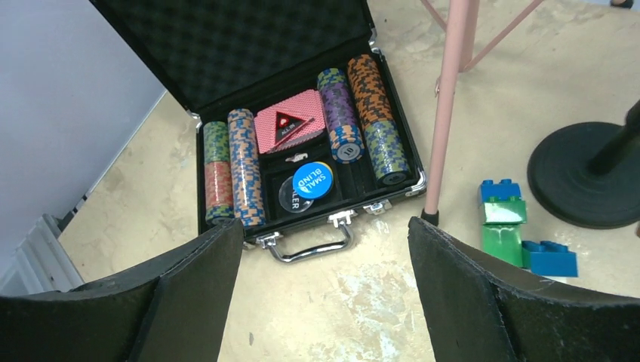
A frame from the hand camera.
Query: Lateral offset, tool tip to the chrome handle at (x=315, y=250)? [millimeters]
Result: 10 to the left
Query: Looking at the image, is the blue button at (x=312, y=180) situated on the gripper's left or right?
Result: left
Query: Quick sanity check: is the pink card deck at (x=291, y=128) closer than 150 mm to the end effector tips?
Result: no
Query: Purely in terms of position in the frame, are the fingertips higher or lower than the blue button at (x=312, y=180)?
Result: lower
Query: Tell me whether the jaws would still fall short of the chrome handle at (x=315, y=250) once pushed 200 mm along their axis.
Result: no
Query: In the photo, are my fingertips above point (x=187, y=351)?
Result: yes
